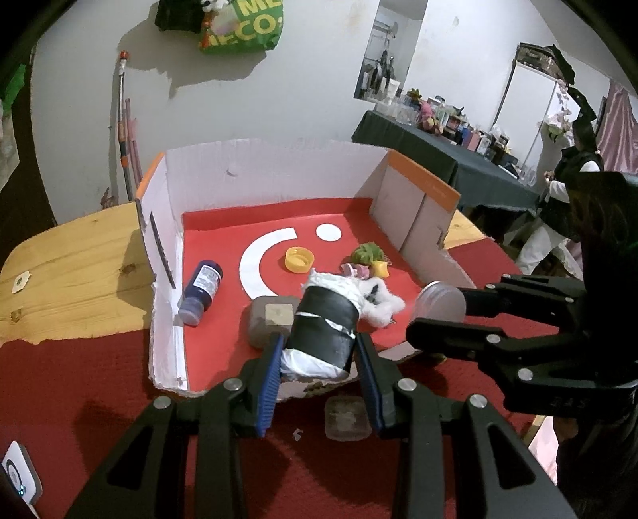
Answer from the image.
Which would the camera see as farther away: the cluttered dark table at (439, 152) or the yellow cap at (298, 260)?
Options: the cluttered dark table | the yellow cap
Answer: the cluttered dark table
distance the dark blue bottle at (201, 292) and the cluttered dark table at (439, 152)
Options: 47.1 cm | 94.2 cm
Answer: 94.2 cm
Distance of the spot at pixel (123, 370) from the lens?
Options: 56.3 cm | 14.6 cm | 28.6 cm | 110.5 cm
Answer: 14.6 cm
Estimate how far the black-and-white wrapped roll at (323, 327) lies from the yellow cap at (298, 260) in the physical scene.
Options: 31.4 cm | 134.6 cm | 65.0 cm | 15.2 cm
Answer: 15.2 cm
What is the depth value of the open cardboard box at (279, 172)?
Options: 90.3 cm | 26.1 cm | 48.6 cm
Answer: 26.1 cm
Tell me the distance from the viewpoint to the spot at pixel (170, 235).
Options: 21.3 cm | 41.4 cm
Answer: 21.3 cm
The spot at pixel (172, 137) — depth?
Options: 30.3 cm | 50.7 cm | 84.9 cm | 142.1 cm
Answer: 84.9 cm
